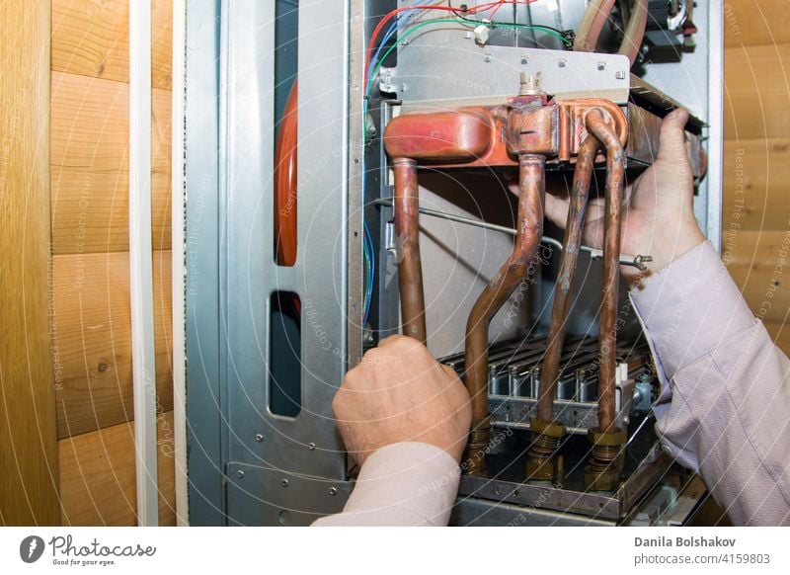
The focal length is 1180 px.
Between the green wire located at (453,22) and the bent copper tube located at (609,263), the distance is 23.0 centimetres.
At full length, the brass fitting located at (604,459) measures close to 4.5 centimetres.
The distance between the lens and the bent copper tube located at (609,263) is 85.0 centimetres.
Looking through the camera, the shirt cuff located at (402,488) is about 79.2 centimetres away.
